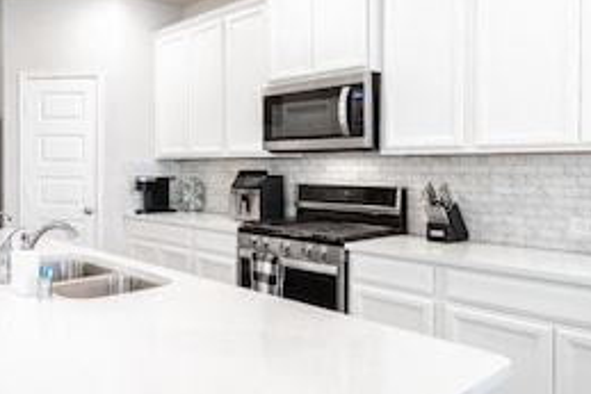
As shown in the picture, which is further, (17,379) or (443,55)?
(443,55)

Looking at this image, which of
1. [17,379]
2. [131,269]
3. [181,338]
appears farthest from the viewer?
[131,269]

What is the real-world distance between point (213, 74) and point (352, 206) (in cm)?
143

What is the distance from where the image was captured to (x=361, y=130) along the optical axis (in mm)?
3147

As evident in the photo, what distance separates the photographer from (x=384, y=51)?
10.4ft

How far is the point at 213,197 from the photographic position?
4.61 m

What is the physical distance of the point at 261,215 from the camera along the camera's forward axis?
12.7ft

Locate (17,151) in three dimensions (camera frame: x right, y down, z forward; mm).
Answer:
(-2298, -373, 4201)

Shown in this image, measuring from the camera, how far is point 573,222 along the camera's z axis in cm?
290

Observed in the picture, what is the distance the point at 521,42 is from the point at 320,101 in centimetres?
102

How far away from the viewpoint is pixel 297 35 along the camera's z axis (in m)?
3.44

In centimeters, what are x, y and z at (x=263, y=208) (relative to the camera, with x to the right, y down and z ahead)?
(-27, 7, 389)

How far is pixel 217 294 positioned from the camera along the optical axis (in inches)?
71.9

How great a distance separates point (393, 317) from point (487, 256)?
1.60ft

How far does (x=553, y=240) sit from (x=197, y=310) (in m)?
1.94

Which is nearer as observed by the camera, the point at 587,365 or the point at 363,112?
the point at 587,365

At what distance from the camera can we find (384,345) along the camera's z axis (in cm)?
146

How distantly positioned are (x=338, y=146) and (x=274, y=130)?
1.67 ft

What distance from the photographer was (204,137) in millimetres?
4208

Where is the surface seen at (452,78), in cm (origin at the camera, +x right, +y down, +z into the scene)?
(69, -58, 293)

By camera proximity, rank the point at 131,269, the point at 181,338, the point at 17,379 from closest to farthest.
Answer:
the point at 17,379 < the point at 181,338 < the point at 131,269

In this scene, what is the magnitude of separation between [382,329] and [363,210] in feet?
6.61
